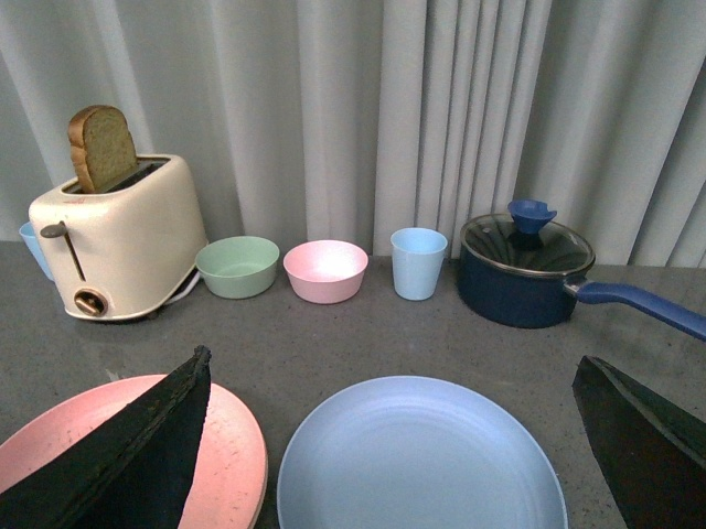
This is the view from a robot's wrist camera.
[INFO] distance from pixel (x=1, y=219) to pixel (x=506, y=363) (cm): 80.2
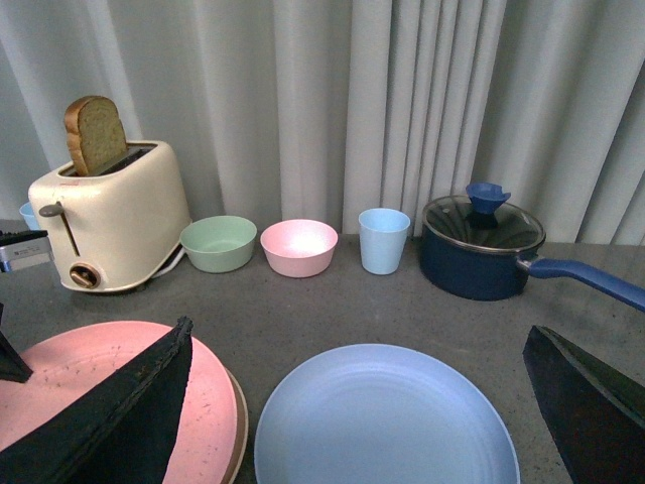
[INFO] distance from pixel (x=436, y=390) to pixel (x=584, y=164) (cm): 44.5
